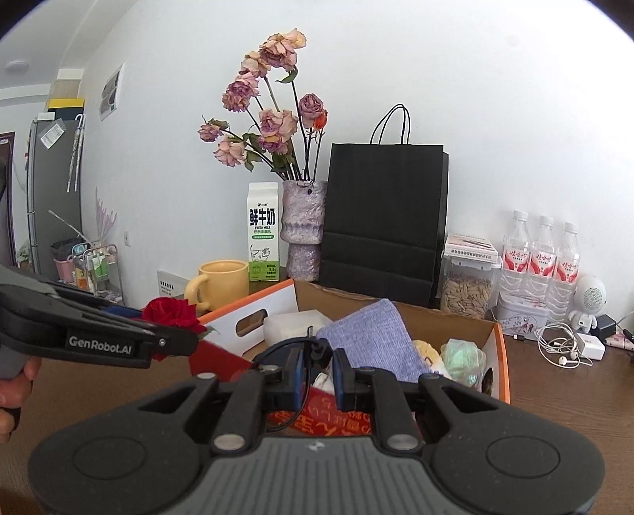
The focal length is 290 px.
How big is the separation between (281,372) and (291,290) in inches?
15.12

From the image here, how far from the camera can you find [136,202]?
4.296ft

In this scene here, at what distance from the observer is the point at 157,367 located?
0.340 meters

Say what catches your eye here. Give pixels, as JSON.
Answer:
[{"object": "black cable", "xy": [321, 352]}]

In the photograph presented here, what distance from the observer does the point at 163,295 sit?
1316 millimetres

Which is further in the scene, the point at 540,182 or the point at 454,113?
the point at 454,113

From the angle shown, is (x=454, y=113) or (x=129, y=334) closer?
(x=129, y=334)

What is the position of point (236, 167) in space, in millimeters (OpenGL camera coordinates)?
(-267, 389, -886)

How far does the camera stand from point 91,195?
1745 millimetres

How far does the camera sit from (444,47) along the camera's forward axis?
47.6cm

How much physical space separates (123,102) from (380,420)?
2.069m

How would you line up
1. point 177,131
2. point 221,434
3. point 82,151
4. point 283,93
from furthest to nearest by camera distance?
1. point 82,151
2. point 177,131
3. point 283,93
4. point 221,434

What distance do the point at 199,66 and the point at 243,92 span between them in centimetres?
70.2

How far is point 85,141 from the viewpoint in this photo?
5.597ft

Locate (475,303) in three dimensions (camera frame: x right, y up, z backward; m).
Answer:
(0.299, -0.033, -0.502)

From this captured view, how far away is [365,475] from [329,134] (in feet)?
2.549

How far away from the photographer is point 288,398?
0.089 m

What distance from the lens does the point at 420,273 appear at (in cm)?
55.3
